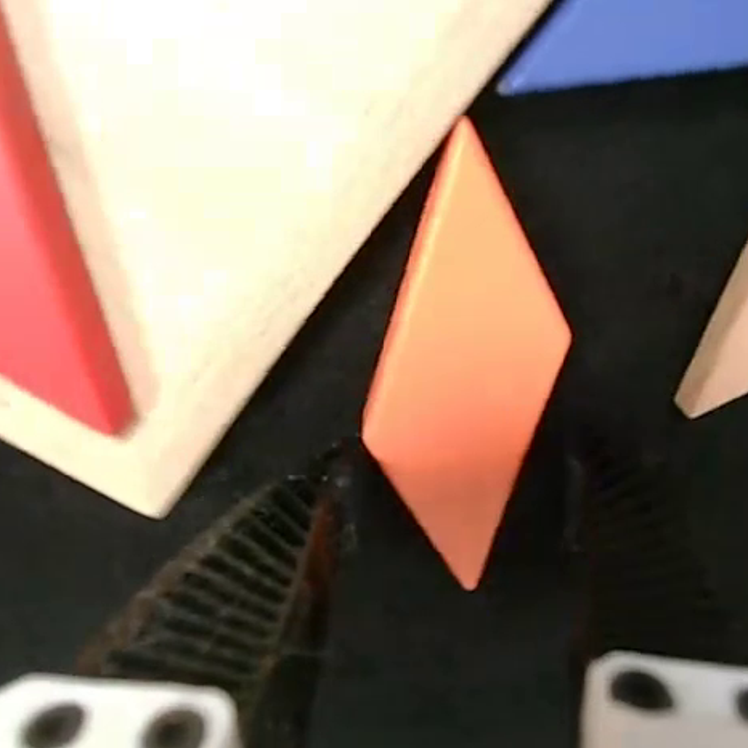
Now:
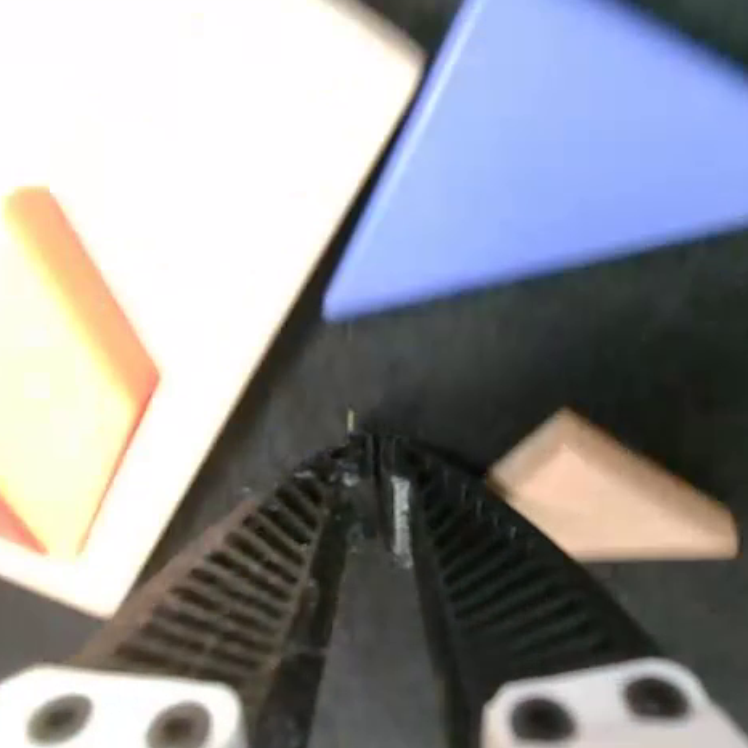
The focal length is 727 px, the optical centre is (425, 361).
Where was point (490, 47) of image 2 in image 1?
out of view
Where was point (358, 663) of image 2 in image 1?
[380, 618]
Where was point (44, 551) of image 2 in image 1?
[64, 412]
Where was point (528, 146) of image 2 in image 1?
out of view
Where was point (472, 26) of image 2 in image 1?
out of view
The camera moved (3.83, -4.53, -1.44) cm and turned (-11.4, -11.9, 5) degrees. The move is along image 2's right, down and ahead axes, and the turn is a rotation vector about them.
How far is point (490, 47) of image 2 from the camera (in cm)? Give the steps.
In image 1: out of view, so can't triangulate
Estimated depth ≈ 7.6 cm
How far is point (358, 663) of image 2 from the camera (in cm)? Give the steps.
In image 1: (380, 618)
Lens distortion: small
Corrected for the turn = (380, 618) rotated by (11.4, 11.9, -5) degrees = (546, 462)
Disparity in y = 462 - 663 = -201 px
Pixels from centre = 462 - 361 = 101 px
Depth = (focal length · move down - pixels from centre · move ahead) / disparity = (727 · (-4.53) - 101 · (-1.44)) / (-201) = (-3293.31 - (-145.44)) / (-201) = -3147.87 / (-201) = 15.7 cm
